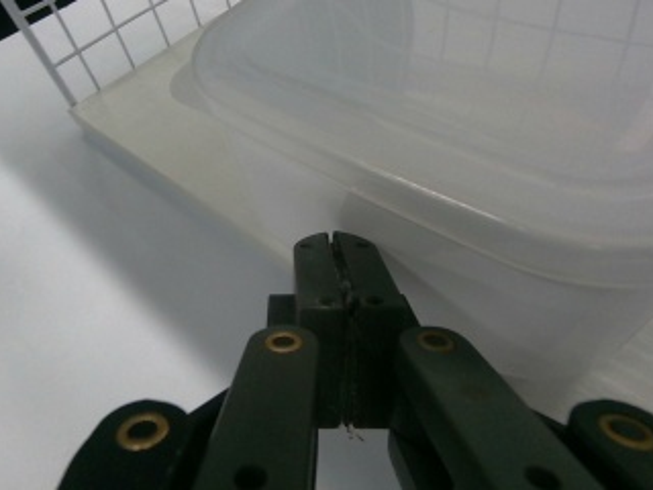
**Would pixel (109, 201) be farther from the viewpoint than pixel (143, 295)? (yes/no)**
yes

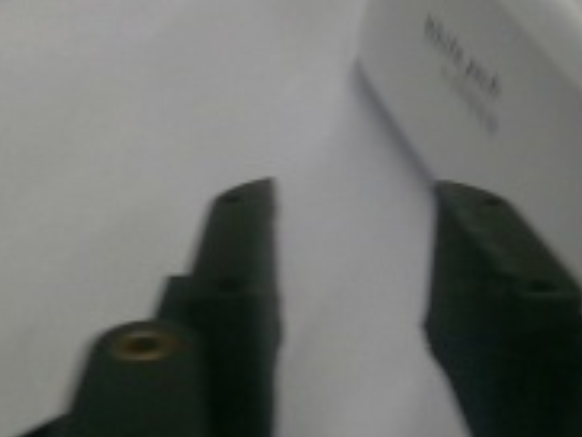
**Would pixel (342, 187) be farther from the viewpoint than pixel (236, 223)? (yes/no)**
yes

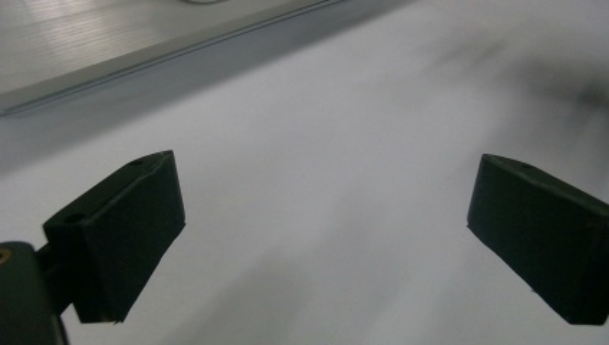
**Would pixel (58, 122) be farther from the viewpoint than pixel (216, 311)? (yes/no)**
yes

